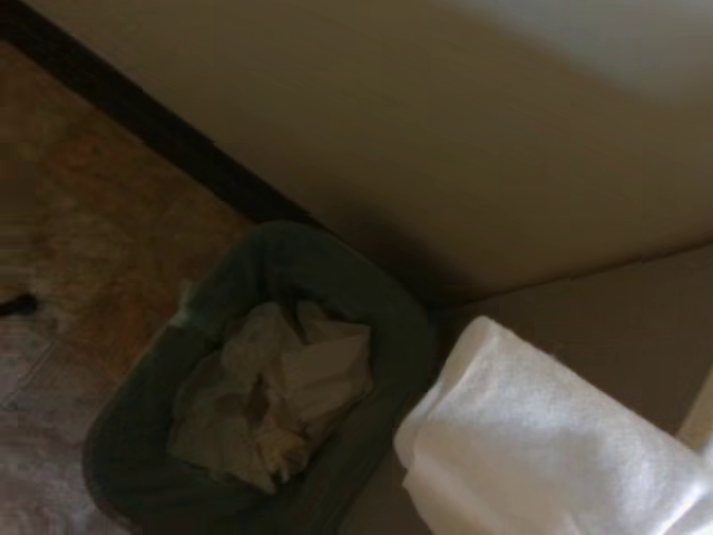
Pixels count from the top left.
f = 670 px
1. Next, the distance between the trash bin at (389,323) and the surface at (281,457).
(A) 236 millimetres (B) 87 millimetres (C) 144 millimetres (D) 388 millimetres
(A) 236 millimetres
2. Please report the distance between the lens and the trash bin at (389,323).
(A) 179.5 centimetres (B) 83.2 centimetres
(B) 83.2 centimetres
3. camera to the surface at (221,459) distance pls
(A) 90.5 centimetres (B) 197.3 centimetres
(A) 90.5 centimetres
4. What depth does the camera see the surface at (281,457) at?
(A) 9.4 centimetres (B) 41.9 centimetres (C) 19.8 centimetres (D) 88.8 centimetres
(D) 88.8 centimetres
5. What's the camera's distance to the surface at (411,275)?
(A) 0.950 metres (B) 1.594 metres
(A) 0.950 metres
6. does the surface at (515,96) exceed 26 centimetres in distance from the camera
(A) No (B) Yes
(B) Yes
